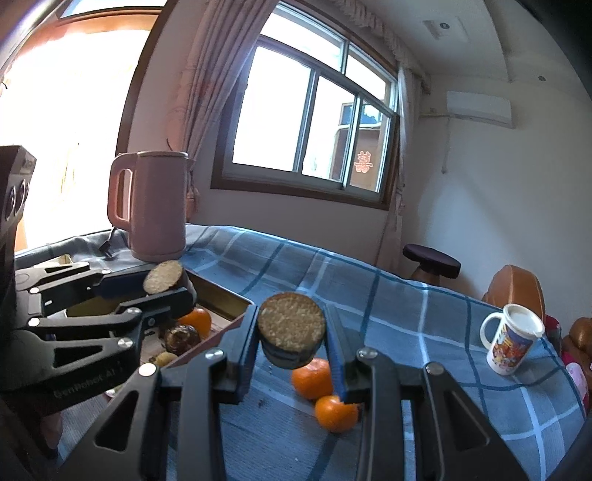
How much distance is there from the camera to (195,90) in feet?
2.606

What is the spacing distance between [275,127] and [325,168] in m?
0.567

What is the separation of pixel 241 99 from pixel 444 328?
1354 millimetres

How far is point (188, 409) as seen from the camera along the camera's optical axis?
0.161ft

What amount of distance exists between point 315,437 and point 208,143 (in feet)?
4.046

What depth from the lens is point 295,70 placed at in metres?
1.222

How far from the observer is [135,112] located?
0.744 meters

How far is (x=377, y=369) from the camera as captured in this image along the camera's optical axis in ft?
0.218

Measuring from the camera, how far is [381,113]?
187.5cm

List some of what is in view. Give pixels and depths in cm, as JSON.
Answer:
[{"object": "tray orange", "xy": [197, 320], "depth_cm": 23.7}]

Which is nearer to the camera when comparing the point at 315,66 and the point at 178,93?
the point at 178,93

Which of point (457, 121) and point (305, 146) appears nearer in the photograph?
point (305, 146)

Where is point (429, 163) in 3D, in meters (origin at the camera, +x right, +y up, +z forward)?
(1.587, 1.011, 2.053)

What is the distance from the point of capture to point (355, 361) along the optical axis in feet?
0.242

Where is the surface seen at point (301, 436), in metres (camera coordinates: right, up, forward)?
(0.010, -0.157, 0.147)

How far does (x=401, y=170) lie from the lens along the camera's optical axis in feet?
6.771

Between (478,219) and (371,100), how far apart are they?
1.580m
